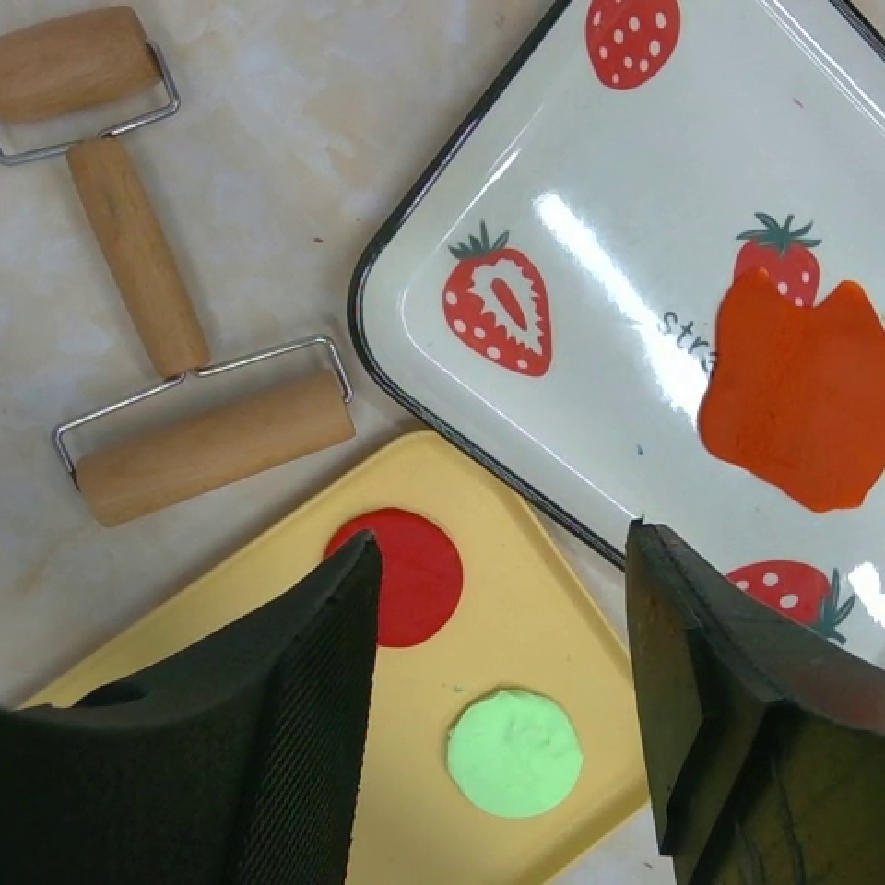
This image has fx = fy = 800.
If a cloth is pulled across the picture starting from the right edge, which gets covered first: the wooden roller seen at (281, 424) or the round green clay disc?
the round green clay disc
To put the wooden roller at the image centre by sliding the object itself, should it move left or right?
right
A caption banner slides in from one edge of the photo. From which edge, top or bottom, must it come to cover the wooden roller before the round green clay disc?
top
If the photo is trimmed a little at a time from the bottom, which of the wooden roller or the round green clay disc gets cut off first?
the round green clay disc
